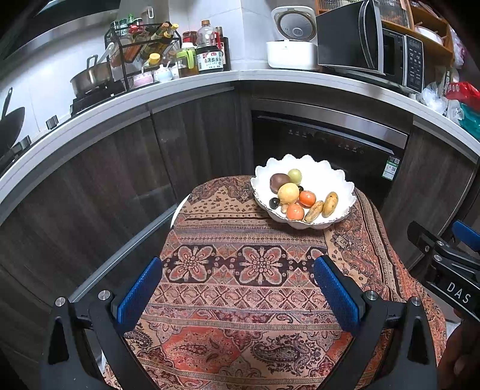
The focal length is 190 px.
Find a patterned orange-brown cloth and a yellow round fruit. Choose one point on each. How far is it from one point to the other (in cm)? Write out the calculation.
Patterned orange-brown cloth: at (245, 287), depth ≈ 33.2 cm
Yellow round fruit: at (287, 193), depth ≈ 45.3 cm
Offset in the image plane ≈ 21.8 cm
Depth offset = 45.3 − 33.2 = 12.1 cm
Straight-line distance = √(offset in the image plane² + depth offset²) = √(21.8² + 12.1²) = 24.9 cm
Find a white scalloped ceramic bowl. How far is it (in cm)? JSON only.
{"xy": [339, 182], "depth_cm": 48.1}
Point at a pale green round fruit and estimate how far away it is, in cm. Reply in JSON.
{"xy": [295, 176], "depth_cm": 52.6}
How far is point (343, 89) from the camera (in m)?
0.40
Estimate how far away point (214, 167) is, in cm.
71.0
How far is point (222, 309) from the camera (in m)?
0.30
